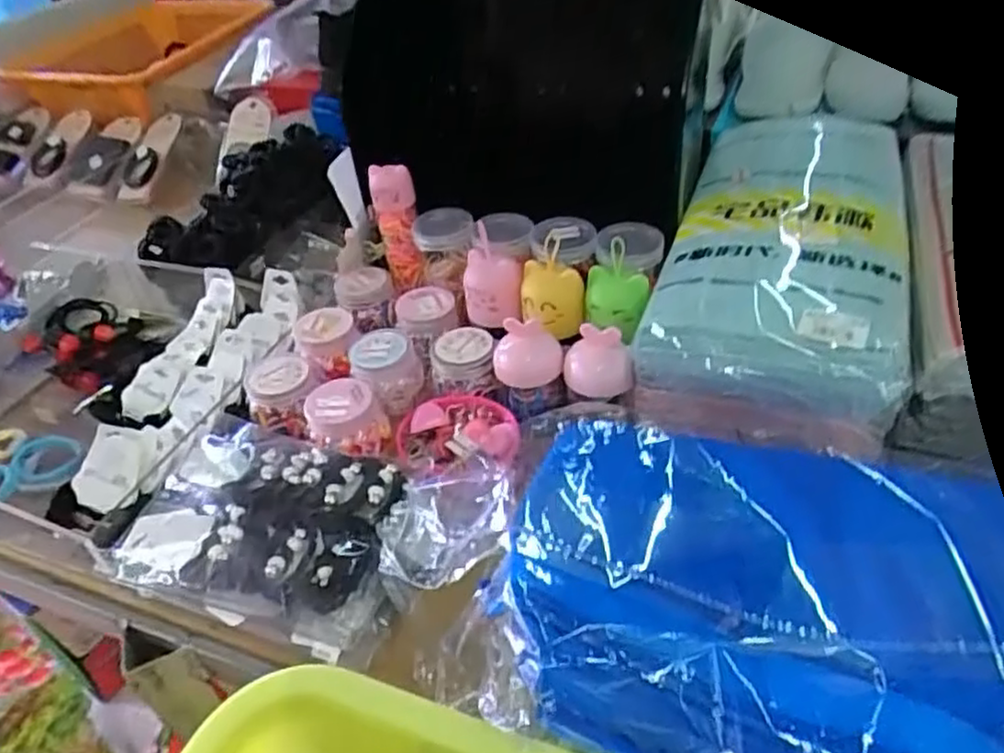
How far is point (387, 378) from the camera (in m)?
0.57
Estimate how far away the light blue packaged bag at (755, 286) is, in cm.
54.3
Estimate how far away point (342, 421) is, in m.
0.53
